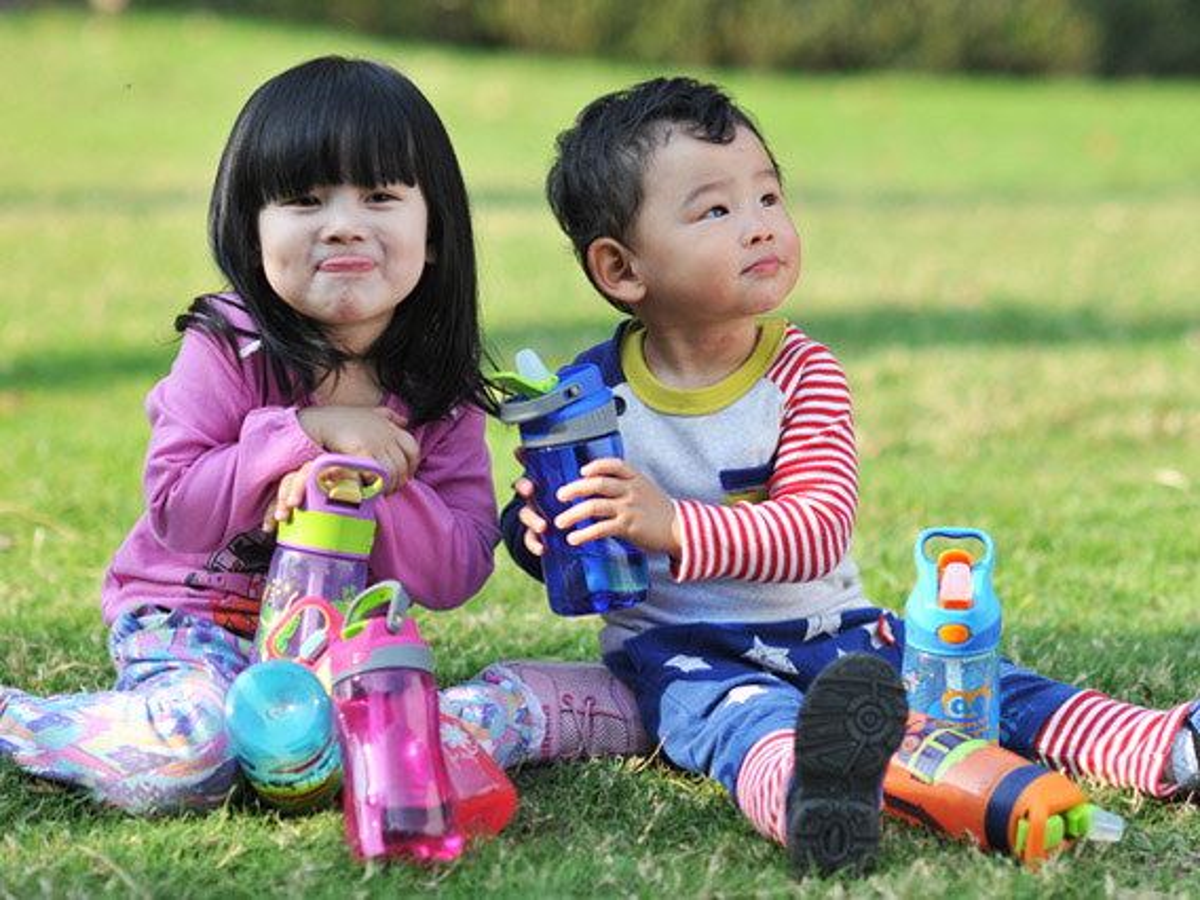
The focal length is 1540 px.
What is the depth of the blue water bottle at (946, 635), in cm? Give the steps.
Opposite edges: (956, 526), (952, 724)
Actual size ≈ 32.6 cm
Size in the image = √((956 − 952)² + (724 − 526)²) = 198 px
Depth = focal length × actual size ÷ size in the image = 1540 × 32.6 ÷ 198 = 253.6 cm
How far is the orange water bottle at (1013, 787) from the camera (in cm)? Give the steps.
Opposite edges: (893, 754), (1116, 842)
Actual size ≈ 35.5 cm
Size in the image = √((1116 − 893)² + (842 − 754)²) = 240 px
Depth = focal length × actual size ÷ size in the image = 1540 × 35.5 ÷ 240 = 227.8 cm
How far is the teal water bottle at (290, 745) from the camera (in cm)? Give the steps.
Opposite edges: (285, 660), (285, 811)
Actual size ≈ 23.1 cm
Size in the image = 811 − 660 = 151 px
Depth = focal length × actual size ÷ size in the image = 1540 × 23.1 ÷ 151 = 235.6 cm
